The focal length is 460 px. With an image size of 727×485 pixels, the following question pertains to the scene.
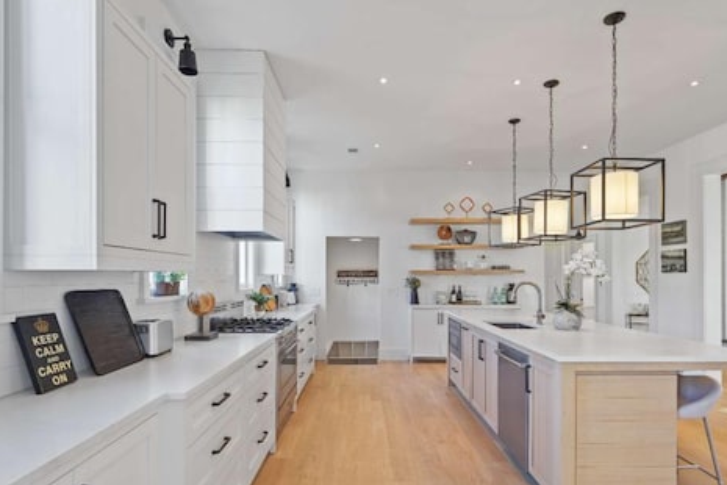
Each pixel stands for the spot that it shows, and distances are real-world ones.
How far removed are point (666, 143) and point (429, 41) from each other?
4.45m

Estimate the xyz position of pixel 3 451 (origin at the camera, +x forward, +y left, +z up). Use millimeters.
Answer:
(1124, 884, -516)

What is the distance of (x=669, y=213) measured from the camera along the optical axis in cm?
646

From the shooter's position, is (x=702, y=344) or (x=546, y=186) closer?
(x=702, y=344)

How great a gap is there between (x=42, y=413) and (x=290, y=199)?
5.88 metres

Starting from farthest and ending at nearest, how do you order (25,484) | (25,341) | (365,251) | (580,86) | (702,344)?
(365,251) > (580,86) > (702,344) > (25,341) > (25,484)

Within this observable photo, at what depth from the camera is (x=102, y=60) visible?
1.79 m

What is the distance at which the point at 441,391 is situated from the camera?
5103 millimetres

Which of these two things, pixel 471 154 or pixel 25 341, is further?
pixel 471 154

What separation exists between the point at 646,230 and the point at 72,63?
30.5 feet

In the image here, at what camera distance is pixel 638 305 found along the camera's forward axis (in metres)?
8.72

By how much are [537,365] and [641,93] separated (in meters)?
3.14

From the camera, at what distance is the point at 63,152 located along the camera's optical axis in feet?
5.66

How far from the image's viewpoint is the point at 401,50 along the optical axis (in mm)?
3547

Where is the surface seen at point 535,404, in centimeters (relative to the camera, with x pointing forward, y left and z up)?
(264, -101, -95)

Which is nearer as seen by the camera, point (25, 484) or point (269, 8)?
point (25, 484)

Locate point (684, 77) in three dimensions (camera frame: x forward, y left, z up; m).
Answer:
(4.06, -2.78, 1.42)

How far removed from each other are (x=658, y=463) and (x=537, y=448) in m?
0.60

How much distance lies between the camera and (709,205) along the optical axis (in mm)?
5727

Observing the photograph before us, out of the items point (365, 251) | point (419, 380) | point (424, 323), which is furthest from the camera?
point (365, 251)

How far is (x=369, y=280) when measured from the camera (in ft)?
27.8

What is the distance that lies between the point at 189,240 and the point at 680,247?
6.28 meters

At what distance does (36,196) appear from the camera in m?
1.71
